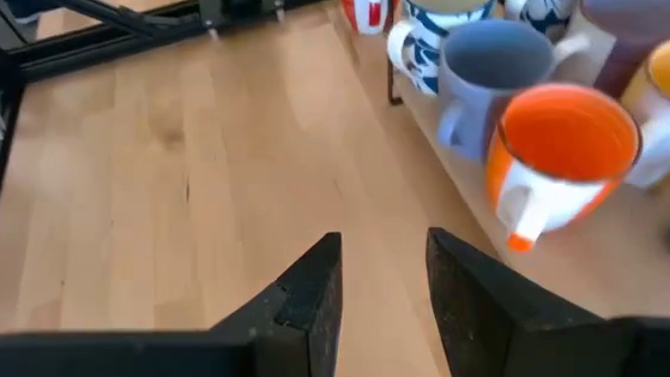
Which has less clearance from the photo's top edge, the white handle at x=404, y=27 or the orange mug? the white handle
If the gripper swept sideways toward the orange mug, which of its sides, left or right, would the gripper reach last, as seen from the camera? right
If the orange mug were pushed to the right in the image, would it end up nearer the photo's centre? no
Using the usual image convention with the origin at the top-left corner, which has a greater row index: the orange mug or the white handle? the orange mug
